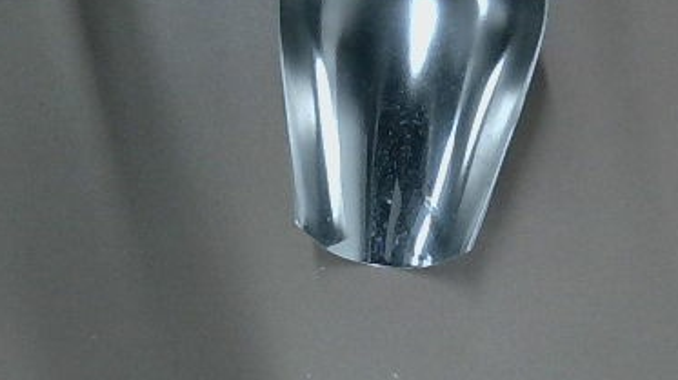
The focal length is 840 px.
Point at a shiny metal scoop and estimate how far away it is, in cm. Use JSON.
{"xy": [413, 84], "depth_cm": 31.2}
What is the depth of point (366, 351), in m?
0.34
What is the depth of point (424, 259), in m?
0.33
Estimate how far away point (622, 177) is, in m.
0.34
